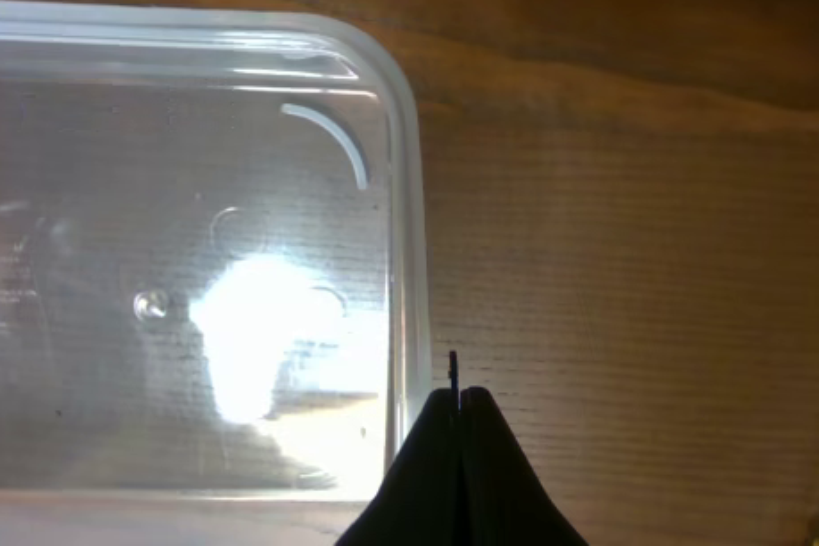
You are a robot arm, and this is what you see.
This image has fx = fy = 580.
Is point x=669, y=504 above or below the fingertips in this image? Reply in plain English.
In the image, point x=669, y=504 is below the fingertips.
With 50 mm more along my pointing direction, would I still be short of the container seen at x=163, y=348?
yes
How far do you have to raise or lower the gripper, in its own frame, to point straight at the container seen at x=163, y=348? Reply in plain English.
It's 60 mm down.
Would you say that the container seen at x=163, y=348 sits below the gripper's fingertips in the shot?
No.
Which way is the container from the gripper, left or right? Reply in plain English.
Hmm, left.
